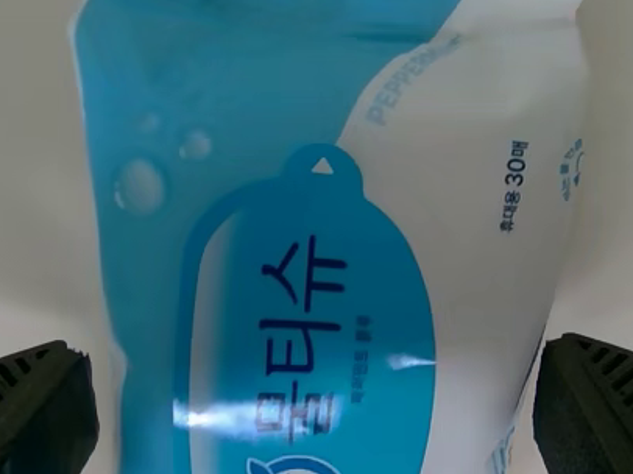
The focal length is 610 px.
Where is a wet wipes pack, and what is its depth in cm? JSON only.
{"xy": [337, 162], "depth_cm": 9.4}
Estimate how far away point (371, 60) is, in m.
0.10
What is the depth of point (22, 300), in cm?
14.7
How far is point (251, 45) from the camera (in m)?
0.10
